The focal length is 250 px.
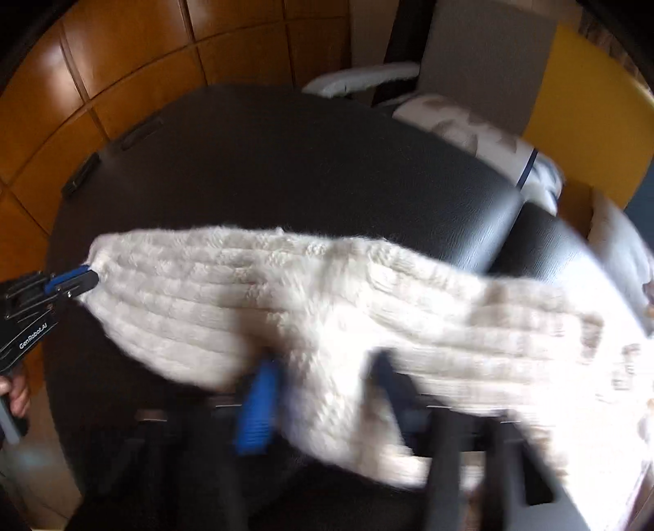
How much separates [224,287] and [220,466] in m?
0.115

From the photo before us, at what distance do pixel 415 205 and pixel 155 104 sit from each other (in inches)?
34.66

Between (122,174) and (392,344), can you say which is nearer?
(392,344)

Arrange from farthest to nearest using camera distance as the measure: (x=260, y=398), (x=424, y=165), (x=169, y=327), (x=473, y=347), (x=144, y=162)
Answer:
1. (x=144, y=162)
2. (x=424, y=165)
3. (x=169, y=327)
4. (x=473, y=347)
5. (x=260, y=398)

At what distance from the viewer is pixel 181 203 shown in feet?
0.780

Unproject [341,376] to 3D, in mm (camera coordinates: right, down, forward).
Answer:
(7, 38, 103)

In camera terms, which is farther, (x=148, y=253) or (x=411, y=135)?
(x=411, y=135)

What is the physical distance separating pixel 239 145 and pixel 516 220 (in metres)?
0.343

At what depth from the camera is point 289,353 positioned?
11.0cm

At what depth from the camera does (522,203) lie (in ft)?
0.679

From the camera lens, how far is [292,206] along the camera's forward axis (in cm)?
21.3

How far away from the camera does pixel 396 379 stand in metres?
0.087

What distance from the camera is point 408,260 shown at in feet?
0.453

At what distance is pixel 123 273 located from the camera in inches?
6.51

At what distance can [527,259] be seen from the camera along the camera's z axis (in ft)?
0.560

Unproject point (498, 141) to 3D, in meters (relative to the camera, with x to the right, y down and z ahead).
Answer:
(0.384, -0.325, 0.394)

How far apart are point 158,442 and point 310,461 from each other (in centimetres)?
9.5

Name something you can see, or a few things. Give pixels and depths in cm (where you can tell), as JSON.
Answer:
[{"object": "black table", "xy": [286, 163], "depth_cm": 24.8}, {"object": "knit", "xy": [286, 294]}, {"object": "pale cushion", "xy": [482, 131], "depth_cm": 41.2}, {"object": "white-armed chair", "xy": [368, 80], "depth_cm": 47.0}]
